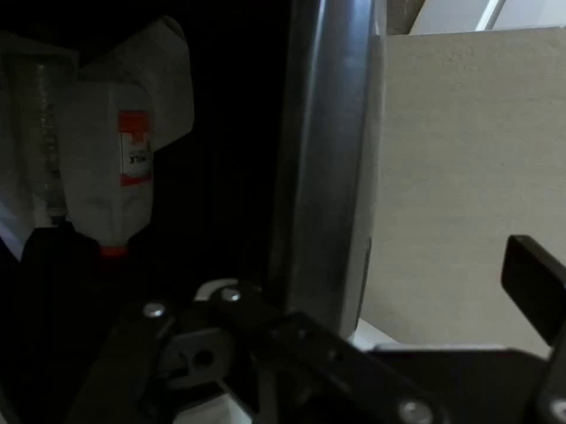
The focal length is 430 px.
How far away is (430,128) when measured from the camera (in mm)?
712

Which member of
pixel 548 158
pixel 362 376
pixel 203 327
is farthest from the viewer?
pixel 548 158

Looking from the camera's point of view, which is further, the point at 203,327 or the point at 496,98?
the point at 496,98

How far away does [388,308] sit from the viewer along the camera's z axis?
754 mm

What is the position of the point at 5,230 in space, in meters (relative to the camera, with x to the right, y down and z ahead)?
(-0.355, 0.024, 0.580)

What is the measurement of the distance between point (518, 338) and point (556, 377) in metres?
0.593

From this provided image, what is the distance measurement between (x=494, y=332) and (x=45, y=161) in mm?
688

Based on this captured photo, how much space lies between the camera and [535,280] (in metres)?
0.136

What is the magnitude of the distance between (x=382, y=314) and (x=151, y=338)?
716 mm

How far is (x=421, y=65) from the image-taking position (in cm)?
73.2

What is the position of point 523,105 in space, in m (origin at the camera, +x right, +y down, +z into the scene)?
(0.339, -0.150, 0.591)

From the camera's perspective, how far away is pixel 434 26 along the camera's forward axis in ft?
3.585

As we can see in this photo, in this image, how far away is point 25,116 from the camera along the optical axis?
0.626m

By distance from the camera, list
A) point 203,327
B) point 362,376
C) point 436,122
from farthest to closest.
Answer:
point 436,122 → point 203,327 → point 362,376

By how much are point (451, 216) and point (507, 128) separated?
15.3cm

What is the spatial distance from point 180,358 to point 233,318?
0.063ft

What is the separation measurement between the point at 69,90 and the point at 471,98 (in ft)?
1.876

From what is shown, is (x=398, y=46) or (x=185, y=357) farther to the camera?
(x=398, y=46)

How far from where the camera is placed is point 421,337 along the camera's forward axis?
69.9 centimetres

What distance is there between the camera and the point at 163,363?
95 millimetres

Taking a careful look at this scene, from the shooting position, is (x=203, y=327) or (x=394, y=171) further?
(x=394, y=171)

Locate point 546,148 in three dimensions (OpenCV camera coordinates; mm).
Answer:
(355, -85, 562)

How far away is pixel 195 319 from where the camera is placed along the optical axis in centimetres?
11.4
